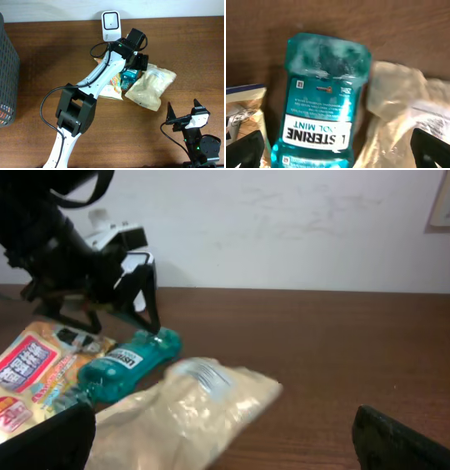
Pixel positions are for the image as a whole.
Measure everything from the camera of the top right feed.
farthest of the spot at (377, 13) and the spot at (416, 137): The spot at (377, 13)
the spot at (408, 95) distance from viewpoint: 16.6 centimeters
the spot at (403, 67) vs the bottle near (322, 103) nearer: The bottle near (322, 103)
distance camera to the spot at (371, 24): 16.7 centimeters
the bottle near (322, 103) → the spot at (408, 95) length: 10.1 centimeters
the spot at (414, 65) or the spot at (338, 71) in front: The spot at (338, 71)
